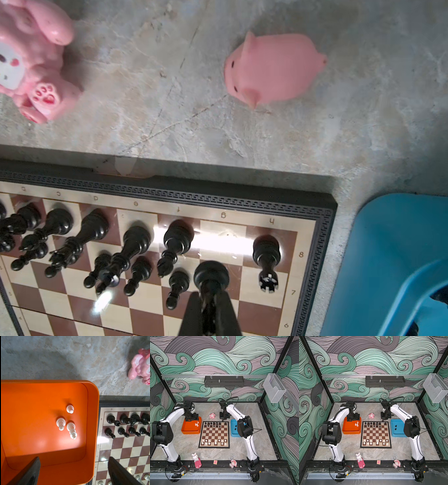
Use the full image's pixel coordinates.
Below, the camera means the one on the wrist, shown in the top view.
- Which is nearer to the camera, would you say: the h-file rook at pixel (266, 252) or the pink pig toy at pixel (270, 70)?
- the pink pig toy
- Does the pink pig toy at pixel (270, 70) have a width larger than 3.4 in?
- nope
